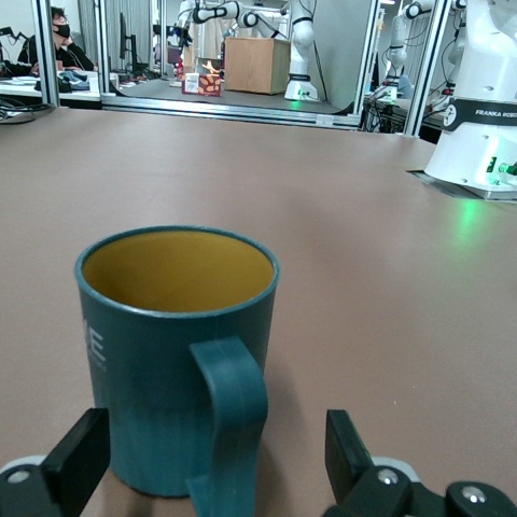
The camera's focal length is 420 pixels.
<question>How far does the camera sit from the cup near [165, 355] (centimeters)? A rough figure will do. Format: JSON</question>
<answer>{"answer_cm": 14}</answer>
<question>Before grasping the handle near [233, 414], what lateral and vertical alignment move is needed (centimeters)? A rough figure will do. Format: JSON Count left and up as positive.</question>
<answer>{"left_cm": -1, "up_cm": 2}</answer>
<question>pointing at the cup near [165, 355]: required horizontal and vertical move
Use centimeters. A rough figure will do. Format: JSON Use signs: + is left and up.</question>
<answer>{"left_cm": 2, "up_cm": 3}</answer>
